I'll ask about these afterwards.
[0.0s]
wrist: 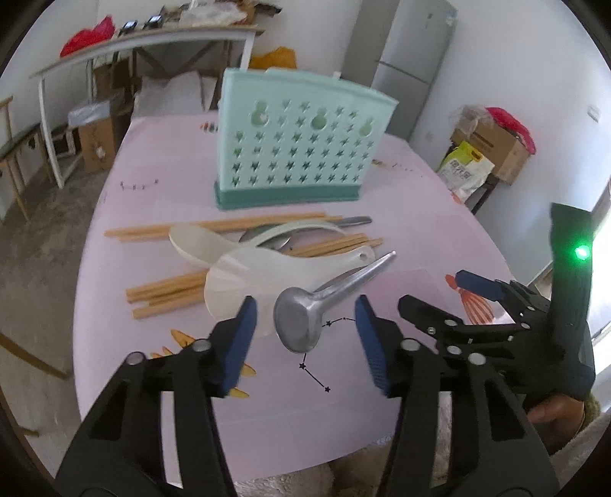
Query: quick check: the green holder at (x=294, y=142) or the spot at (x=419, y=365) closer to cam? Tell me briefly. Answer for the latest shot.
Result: The spot at (x=419, y=365), it seems.
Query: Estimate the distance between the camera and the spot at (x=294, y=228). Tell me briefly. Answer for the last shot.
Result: Close to 26.1 centimeters.
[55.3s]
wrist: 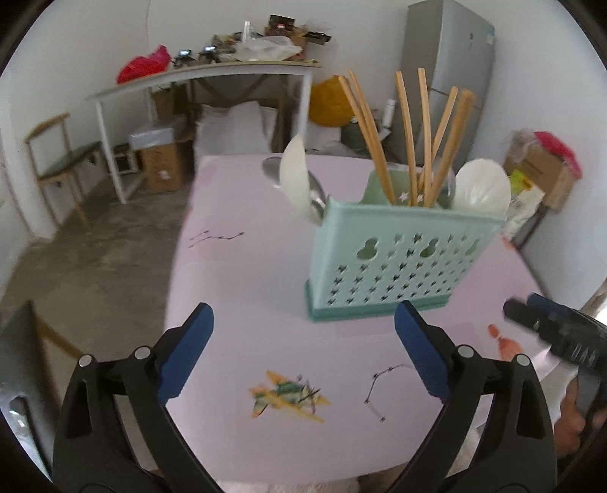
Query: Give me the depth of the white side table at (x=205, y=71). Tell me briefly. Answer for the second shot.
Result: 69.6 centimeters from the camera.
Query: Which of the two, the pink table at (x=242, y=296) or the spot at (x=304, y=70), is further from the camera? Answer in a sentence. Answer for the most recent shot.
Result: The spot at (x=304, y=70) is the farther one.
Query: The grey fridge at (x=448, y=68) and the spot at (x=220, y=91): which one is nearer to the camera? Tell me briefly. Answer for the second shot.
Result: The grey fridge at (x=448, y=68), it seems.
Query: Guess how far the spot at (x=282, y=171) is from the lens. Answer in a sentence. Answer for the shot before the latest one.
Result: It's 25.1 centimeters away.
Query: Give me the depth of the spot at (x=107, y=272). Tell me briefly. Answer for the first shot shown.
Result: About 16.9 centimeters from the camera.
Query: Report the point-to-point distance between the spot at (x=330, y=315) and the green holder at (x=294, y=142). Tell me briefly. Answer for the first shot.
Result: Looks like 17.5 centimeters.
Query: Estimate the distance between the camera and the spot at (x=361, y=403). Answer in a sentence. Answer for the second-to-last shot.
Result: The camera is 15.6 centimeters from the spot at (x=361, y=403).
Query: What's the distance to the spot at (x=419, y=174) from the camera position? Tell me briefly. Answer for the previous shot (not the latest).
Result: About 51.2 centimeters from the camera.
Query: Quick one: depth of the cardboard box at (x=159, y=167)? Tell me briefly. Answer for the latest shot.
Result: Depth: 110.9 centimeters.
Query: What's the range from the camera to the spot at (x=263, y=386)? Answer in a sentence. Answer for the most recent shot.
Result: The depth is 17.7 centimeters.
